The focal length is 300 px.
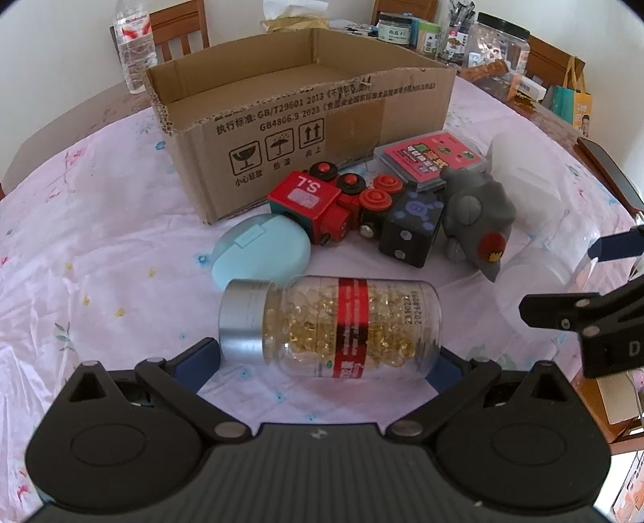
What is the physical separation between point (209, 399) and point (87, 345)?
90mm

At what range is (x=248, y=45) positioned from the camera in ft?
0.986

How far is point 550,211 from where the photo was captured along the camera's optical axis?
0.567 ft

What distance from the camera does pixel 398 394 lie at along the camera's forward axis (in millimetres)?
135

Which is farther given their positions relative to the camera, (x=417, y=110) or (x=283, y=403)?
(x=417, y=110)

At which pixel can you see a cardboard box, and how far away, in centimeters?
(302, 117), 16.9 centimeters

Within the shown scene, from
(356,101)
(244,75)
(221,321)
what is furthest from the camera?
(244,75)

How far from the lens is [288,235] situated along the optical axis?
0.542ft

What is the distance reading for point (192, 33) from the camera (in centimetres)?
83.8

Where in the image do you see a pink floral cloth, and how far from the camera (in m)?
(100,250), 0.180 m

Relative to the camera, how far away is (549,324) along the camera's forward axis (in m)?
0.115

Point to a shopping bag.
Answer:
(575, 100)

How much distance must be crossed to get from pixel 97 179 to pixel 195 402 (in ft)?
0.920

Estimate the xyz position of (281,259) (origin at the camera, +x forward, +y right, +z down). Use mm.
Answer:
(158, -19, -6)

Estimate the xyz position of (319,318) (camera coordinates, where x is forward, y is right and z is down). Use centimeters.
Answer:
(11.5, 0.1, 1.9)

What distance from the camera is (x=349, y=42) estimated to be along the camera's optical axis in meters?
0.296

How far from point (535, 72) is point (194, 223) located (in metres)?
1.213

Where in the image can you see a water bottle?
[134,44]

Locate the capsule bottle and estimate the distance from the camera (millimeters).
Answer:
(328,326), 114 millimeters

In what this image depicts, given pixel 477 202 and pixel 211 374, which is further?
pixel 477 202

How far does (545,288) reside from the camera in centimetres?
12.4

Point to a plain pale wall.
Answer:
[52, 52]

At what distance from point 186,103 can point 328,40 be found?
0.209m
